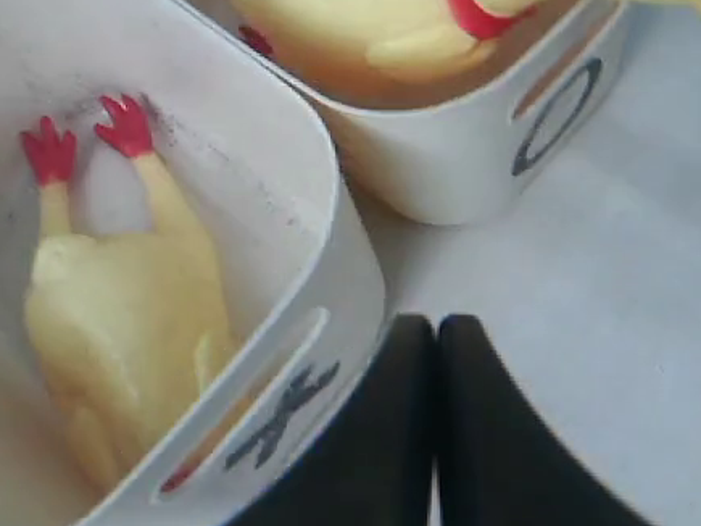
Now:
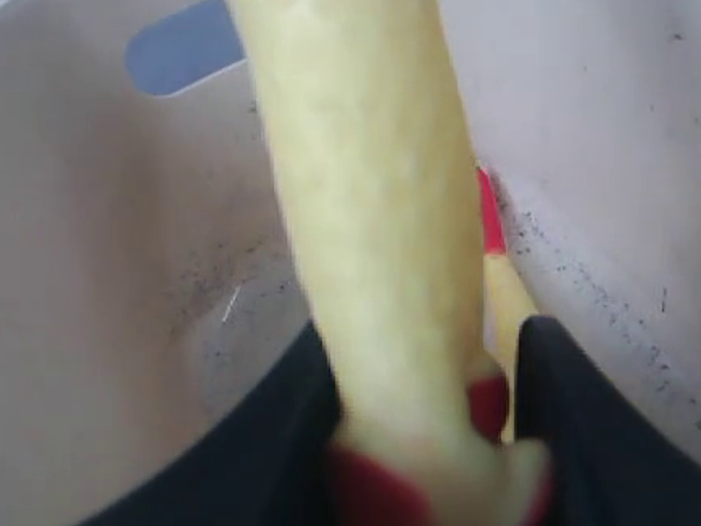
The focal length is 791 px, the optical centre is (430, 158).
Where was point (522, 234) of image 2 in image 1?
[171, 131]
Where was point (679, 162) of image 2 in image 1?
[201, 81]
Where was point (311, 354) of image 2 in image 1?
on the gripper
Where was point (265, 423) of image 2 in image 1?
on the gripper
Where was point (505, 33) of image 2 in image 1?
[81, 12]
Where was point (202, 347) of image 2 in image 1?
out of view
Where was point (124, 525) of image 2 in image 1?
on the gripper
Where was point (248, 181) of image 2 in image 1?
out of view
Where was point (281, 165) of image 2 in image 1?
moved
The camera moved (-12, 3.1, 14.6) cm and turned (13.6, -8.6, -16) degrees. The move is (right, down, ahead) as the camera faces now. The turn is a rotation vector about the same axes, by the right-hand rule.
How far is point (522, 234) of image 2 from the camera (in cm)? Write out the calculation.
Same point in image 1: (171, 131)
Lens distortion: small
With the camera's turn undone = (171, 131) rotated by (-13.6, 8.6, 16) degrees = (285, 263)
Parallax in x = 285 − 522 = -237 px
Pixels from centre = 285 − 430 = -145 px
Depth = (focal length × move right − pixels from centre × move ahead) ÷ parallax = (791 × (-12) − (-145) × 14.6) ÷ (-237) = (-9492 − (-2117)) ÷ (-237) = -7375 ÷ (-237) = 31.1 cm
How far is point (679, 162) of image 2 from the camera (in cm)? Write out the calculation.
Same point in image 1: (201, 81)
Lens distortion: small
With the camera's turn undone = (201, 81) rotated by (-13.6, 8.6, 16) degrees = (328, 225)
Parallax in x = 328 − 679 = -351 px
Pixels from centre = 328 − 430 = -102 px
Depth = (focal length × move right − pixels from centre × move ahead) ÷ parallax = (791 × (-12) − (-102) × 14.6) ÷ (-351) = (-9492 − (-1489.2)) ÷ (-351) = -8002.8 ÷ (-351) = 22.8 cm
